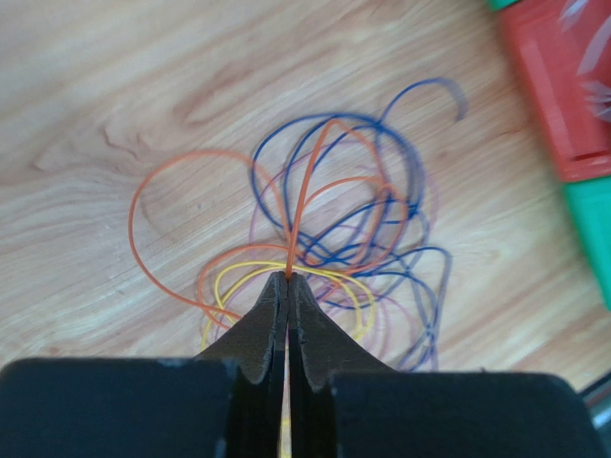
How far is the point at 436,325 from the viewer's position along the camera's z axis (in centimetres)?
31.4

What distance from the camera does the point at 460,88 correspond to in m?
0.275

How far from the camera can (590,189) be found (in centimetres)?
27.3

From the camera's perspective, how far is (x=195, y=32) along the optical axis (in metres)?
0.223

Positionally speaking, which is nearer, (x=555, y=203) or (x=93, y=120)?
(x=93, y=120)

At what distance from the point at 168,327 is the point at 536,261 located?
0.278 metres

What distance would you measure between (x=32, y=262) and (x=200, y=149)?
11.4 cm

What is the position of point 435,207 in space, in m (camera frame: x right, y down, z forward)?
(0.090, -0.015, 0.290)

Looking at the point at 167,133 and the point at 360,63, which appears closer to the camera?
the point at 167,133

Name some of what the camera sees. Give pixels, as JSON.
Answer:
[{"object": "thin orange wire", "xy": [295, 215]}]

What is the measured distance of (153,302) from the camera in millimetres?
251

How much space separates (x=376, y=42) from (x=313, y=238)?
0.126 meters

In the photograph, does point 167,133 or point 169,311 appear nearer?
point 167,133

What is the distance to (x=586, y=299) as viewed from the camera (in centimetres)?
35.1

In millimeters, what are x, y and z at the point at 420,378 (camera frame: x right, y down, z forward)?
(9, 12, 33)

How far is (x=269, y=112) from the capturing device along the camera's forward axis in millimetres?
244

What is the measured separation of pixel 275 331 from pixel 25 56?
208 mm

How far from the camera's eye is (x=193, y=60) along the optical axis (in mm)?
226
